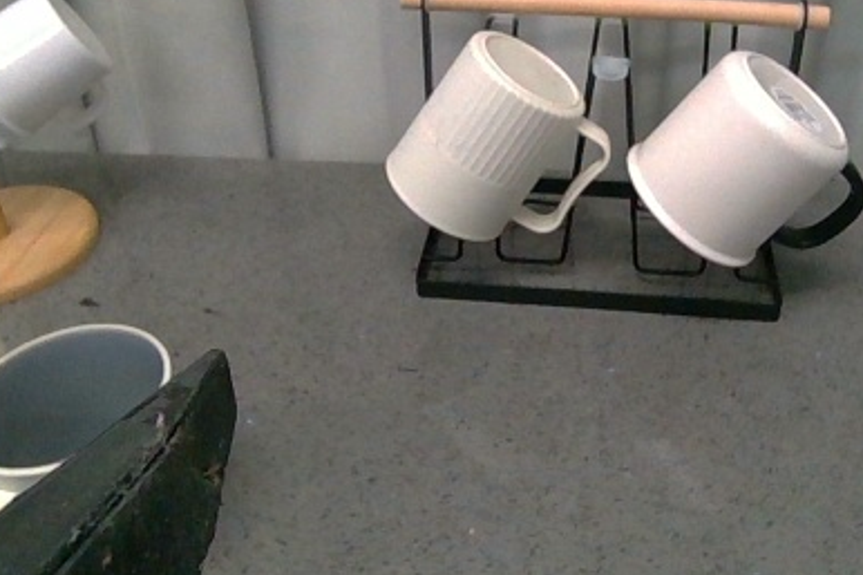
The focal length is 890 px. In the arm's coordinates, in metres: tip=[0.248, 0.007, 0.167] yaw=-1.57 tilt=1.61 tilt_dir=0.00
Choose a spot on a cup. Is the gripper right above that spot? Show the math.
Cup: at (504, 112)
Where the gripper would land: below the picture
Error right in the picture: about -0.015 m
Error up in the picture: about 0.354 m
Picture right, in the arm's axes = (cos(yaw), sin(yaw)) = (cos(-1.57), sin(-1.57)) = (0.001, -1.000)
Picture up, in the arm's axes = (-sin(yaw), cos(yaw)) = (1.000, 0.001)
Move = error right * picture right + error up * picture up = -0.015 * (0.001, -1.000) + 0.354 * (1.000, 0.001) = (0.354, 0.015) m
Target = tip + move = (0.248, 0.007) + (0.354, 0.015) = (0.602, 0.022) m
Distance to move = sqrt(0.354^2 + 0.015^2) = 0.354 m
Lined up (within 0.02 m)? 0.354 >= 0.02, so no
